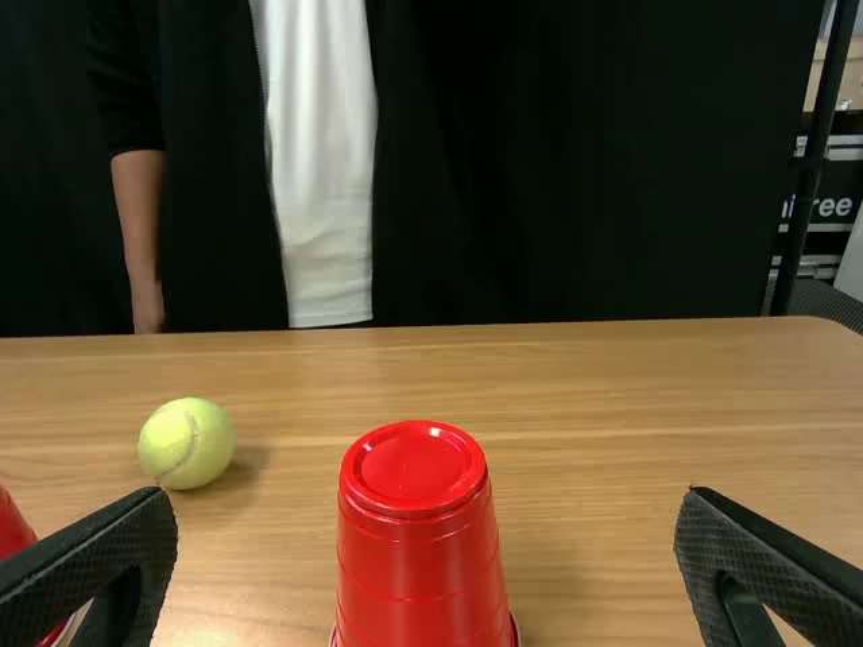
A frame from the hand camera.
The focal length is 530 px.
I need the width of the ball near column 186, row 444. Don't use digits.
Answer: six centimetres
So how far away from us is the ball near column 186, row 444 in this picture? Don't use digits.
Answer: thirty-six centimetres
